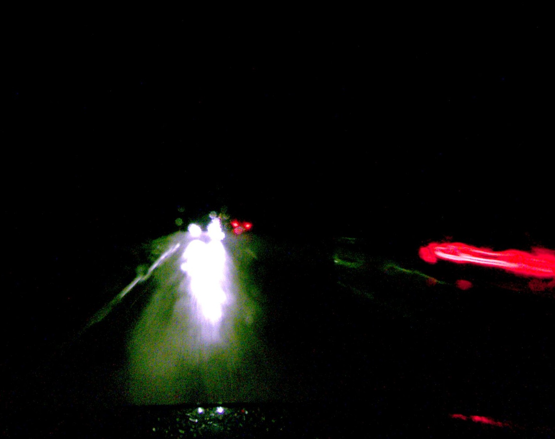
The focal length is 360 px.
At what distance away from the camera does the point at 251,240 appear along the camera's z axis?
26.6 meters

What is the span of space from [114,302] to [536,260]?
6.05 meters

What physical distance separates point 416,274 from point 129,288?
5.73 metres

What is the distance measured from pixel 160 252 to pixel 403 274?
455 inches

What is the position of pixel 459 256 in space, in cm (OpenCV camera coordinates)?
(218, 47, 503)

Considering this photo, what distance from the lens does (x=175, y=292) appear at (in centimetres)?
804

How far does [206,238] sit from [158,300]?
68.7 ft

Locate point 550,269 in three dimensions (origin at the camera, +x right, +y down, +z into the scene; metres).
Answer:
(2.40, 0.45, 3.83)

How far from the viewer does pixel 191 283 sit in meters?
9.18

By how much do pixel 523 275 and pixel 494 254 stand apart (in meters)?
0.45

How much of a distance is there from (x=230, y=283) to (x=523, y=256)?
20.9 feet

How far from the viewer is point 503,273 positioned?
4258 mm

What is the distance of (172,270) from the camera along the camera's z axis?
37.5ft

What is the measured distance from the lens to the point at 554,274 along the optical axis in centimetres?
378

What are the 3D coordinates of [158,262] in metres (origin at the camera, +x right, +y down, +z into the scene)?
(-4.43, 1.61, 12.65)

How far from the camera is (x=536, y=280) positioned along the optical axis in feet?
12.7

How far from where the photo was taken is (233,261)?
45.2 ft

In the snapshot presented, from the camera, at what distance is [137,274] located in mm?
9305
